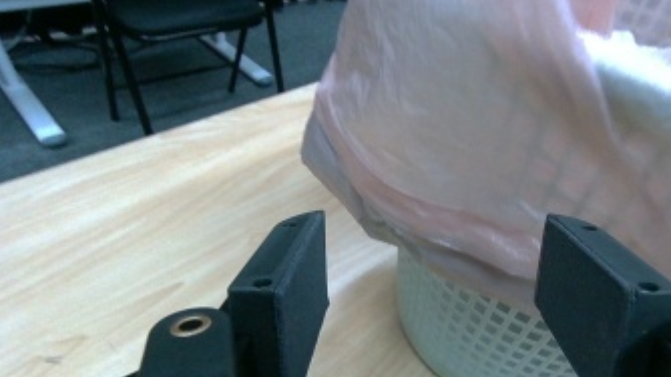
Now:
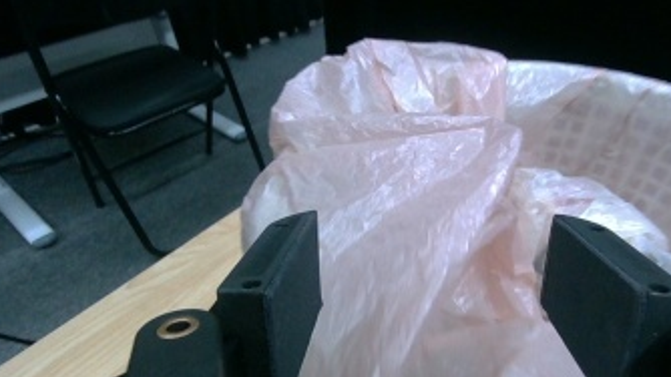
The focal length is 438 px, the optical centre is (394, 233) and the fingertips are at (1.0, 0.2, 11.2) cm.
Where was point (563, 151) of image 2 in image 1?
[634, 28]
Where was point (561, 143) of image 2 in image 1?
[634, 19]
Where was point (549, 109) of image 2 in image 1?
out of view
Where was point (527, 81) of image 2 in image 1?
out of view
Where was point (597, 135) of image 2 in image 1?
out of view
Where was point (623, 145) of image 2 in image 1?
out of view
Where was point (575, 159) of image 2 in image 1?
[644, 37]
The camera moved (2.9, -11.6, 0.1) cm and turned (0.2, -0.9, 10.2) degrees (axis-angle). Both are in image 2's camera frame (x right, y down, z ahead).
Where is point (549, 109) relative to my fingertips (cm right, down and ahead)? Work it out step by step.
Match in image 1: out of view, so can't triangulate
Estimated depth ≈ 28.7 cm
Right of the camera = (x - centre x) * depth / focal length = (549 - 394) * 28.7 / 438 = 10.2 cm
Down from the camera = (y - centre y) * depth / focal length = (109 - 233) * 28.7 / 438 = -8.1 cm
From the fingertips = (right, down, depth) - fingertips = (10.2, -8.1, 28.7) - (1.0, 0.2, 11.2) = (9.2, -8.3, 17.5) cm
Between the fingers? no
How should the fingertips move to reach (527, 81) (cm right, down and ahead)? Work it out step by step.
Match in image 1: out of view, so can't triangulate
Estimated depth ≈ 28.4 cm
Right of the camera = (x - centre x) * depth / focal length = (527 - 394) * 28.4 / 438 = 8.6 cm
Down from the camera = (y - centre y) * depth / focal length = (81 - 233) * 28.4 / 438 = -9.9 cm
From the fingertips = (right, down, depth) - fingertips = (8.6, -9.9, 28.4) - (1.0, 0.2, 11.2) = (7.6, -10.1, 17.2) cm
Between the fingers? no
